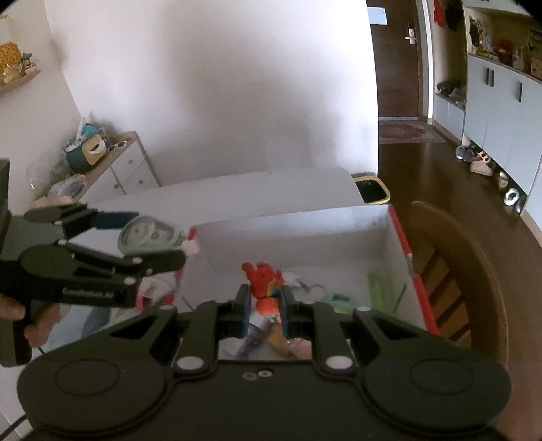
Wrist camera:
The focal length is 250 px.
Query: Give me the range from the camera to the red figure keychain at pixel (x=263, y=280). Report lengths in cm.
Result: 13.3
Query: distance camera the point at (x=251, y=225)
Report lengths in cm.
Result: 34.3
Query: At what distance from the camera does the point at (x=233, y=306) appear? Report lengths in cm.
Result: 10.1
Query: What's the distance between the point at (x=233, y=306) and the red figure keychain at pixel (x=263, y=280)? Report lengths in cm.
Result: 3.5
